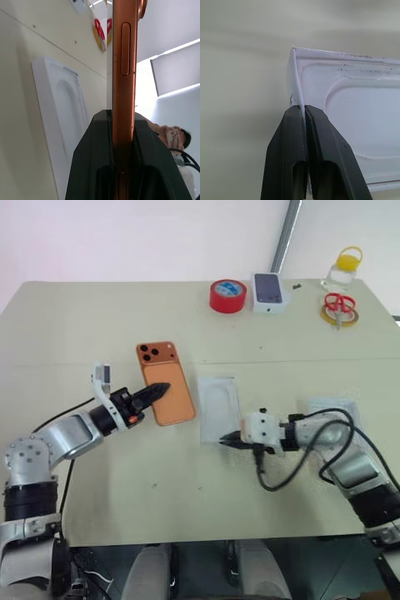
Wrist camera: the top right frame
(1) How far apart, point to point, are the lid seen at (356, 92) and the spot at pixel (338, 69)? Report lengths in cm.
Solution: That's roughly 2.2 cm.
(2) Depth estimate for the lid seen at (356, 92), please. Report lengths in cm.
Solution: I'd say 12.7 cm.
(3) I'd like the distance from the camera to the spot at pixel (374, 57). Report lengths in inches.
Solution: 5.2 in or so.
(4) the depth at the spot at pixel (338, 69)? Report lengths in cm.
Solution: It's 12.4 cm away.
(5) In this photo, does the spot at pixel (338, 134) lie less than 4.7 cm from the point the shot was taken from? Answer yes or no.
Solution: No
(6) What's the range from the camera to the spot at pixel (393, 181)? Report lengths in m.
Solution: 0.102 m, roughly.
